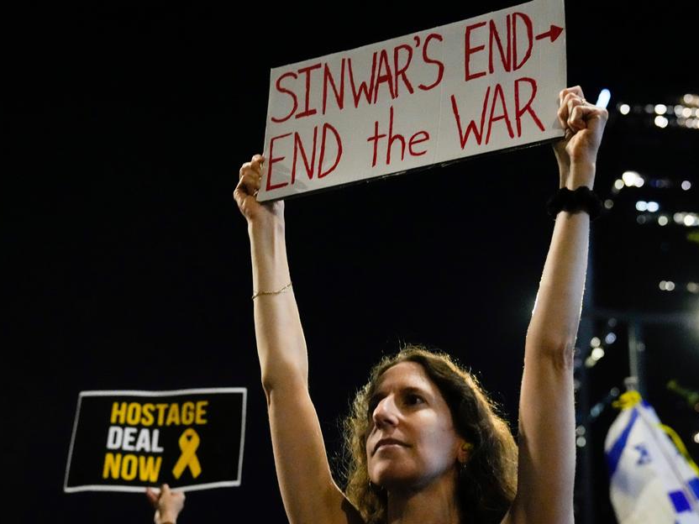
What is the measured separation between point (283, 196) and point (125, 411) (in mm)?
3615

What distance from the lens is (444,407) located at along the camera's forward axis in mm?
2809

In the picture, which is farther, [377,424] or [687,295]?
[687,295]

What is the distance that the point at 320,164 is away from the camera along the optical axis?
3.10m

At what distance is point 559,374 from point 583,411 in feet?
50.3

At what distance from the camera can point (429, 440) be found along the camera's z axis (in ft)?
8.68

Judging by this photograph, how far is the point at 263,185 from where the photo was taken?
320cm

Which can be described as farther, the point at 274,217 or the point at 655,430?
the point at 655,430

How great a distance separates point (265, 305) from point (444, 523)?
96 cm

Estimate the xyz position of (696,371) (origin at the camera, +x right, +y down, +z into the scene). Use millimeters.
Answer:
(24357, 7711, 58457)

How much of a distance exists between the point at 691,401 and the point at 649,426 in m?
1.57

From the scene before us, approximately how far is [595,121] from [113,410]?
4619mm

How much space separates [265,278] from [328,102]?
735mm

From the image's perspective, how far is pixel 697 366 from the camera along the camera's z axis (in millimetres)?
58513

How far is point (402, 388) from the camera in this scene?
278 cm

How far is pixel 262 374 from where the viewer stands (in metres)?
2.94

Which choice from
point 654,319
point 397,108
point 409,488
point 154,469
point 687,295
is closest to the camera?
point 409,488

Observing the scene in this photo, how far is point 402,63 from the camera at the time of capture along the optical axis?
3.17 metres

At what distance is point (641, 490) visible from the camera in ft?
21.4

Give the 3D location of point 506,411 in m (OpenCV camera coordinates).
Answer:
(0.64, 0.61, 3.44)

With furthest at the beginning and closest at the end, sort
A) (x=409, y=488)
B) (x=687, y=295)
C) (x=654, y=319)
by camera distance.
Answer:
1. (x=687, y=295)
2. (x=654, y=319)
3. (x=409, y=488)

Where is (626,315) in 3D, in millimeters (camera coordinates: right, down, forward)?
(3697, 713, 11152)
